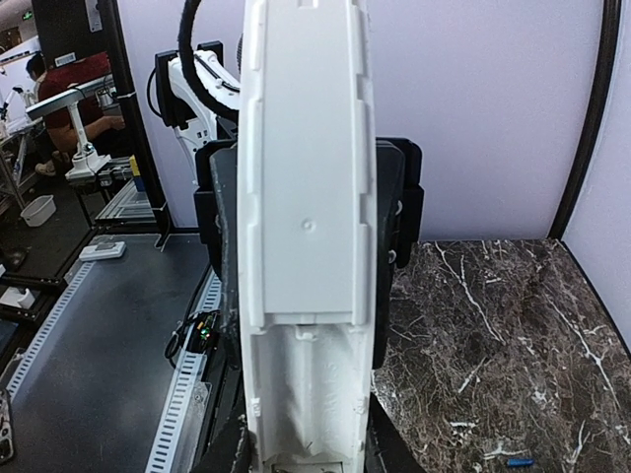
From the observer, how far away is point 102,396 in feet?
1.481

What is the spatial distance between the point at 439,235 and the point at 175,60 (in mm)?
670

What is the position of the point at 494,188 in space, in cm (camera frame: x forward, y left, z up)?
(68.5, -42.9, 11.1)

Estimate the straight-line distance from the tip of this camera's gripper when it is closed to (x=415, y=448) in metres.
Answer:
0.398

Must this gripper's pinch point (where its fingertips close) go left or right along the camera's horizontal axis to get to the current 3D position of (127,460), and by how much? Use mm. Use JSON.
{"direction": "left", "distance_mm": 260}

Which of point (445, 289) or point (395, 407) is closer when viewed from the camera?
point (395, 407)

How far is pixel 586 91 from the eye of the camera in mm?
514

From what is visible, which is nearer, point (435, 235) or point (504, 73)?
point (504, 73)

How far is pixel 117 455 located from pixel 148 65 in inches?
27.39

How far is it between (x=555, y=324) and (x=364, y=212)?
653mm

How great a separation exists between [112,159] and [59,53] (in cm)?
66.6

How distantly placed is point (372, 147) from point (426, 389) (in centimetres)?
48.3

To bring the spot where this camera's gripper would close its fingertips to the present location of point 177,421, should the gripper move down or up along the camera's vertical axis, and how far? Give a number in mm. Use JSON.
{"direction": "down", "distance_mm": 221}

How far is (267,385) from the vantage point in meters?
0.077

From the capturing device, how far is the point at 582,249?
62.5 cm

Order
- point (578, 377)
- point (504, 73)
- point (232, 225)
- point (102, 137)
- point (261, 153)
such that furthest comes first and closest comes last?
point (102, 137) → point (504, 73) → point (578, 377) → point (232, 225) → point (261, 153)

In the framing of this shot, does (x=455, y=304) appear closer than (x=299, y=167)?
No

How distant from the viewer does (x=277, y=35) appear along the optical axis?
0.068 m

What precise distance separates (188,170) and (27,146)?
322.2 cm

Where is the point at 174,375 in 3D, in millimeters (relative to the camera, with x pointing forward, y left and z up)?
(489, 215, -225)

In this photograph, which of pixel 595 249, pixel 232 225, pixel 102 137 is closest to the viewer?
pixel 232 225

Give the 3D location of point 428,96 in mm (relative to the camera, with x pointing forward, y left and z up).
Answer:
(579, -233, 270)

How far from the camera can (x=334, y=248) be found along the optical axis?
70mm

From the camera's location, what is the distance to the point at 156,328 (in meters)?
0.569

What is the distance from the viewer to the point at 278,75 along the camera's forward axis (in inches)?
2.71

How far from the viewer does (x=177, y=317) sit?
0.590 meters

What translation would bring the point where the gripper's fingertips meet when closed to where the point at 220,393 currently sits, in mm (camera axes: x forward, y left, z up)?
(372, 131, -185)
